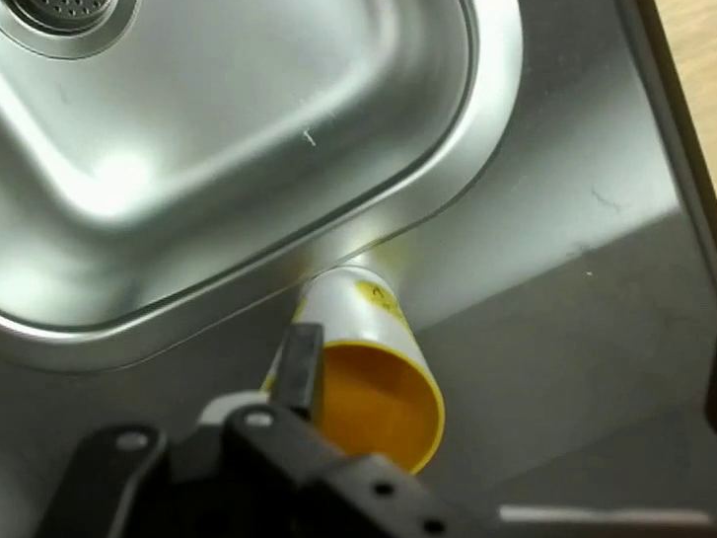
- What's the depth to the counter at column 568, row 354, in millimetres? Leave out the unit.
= 480
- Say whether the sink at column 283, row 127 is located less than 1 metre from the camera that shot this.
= Yes
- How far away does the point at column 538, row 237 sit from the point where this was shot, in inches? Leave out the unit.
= 17.7
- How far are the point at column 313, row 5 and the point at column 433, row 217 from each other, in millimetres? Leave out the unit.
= 190
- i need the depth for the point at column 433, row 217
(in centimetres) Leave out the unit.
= 44.8
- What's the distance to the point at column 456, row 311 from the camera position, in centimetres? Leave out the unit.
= 46.9
